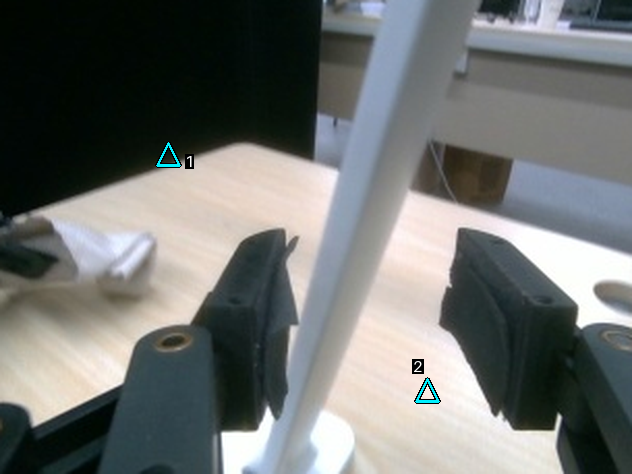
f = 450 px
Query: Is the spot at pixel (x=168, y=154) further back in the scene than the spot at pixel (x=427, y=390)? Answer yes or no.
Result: yes
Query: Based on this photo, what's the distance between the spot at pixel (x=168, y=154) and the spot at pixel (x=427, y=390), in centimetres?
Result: 99.4 centimetres
